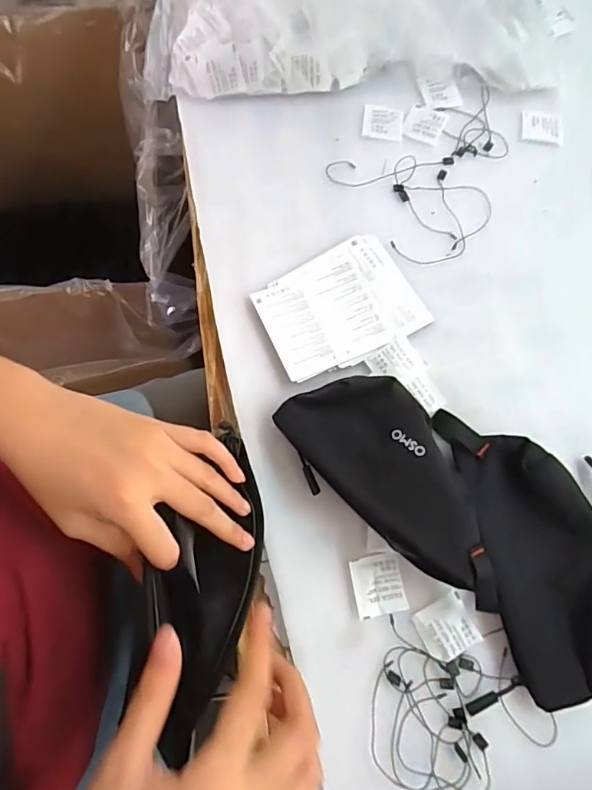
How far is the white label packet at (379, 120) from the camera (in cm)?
50.4
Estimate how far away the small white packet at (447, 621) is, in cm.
35.9
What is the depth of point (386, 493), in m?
0.329
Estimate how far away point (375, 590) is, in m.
0.363
